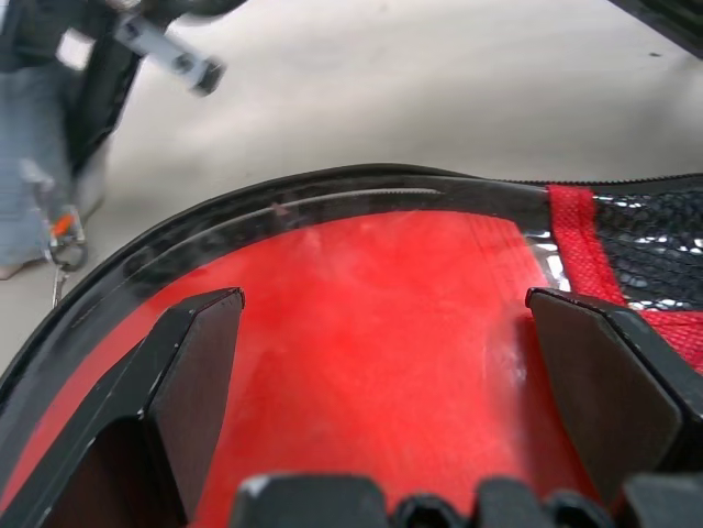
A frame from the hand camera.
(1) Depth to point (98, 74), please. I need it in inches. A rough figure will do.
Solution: I'd estimate 6 in.
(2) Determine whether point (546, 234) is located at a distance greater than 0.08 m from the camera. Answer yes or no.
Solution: yes
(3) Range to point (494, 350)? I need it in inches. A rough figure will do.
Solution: It's roughly 4 in from the lens.
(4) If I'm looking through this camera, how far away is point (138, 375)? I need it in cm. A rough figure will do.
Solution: Approximately 6 cm.
